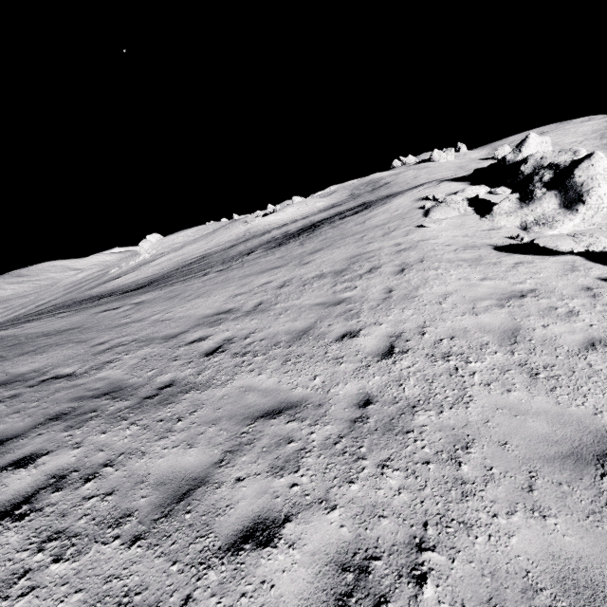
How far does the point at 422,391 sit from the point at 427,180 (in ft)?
141

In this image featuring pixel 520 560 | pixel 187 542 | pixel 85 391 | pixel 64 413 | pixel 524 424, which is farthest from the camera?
pixel 85 391

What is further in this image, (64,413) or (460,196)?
(460,196)

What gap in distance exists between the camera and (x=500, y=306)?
640 cm

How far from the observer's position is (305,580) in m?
2.57

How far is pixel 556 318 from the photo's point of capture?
5766mm

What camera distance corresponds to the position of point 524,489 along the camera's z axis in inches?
119

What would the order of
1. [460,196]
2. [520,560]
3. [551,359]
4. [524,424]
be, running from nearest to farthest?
1. [520,560]
2. [524,424]
3. [551,359]
4. [460,196]

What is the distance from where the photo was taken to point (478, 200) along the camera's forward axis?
15.0 meters

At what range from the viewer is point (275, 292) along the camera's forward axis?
10430 millimetres

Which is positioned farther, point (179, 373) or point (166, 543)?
point (179, 373)

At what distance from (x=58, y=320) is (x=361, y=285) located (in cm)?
1675

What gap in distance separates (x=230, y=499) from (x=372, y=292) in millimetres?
6146

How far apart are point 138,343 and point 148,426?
183 inches

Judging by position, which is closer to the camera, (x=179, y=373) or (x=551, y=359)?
(x=551, y=359)

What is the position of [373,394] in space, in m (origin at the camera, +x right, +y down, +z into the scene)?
(1.11, 1.44, 4.83)

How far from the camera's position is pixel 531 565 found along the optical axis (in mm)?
2439

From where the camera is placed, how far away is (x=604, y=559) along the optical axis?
2.41 meters

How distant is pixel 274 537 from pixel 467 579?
1.67 m

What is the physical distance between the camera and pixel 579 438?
347cm

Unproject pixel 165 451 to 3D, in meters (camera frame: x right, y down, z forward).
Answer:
(-1.99, 2.14, 4.37)

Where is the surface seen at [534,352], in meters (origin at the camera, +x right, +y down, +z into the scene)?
(3.82, 0.81, 5.02)

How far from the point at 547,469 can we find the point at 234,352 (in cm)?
573
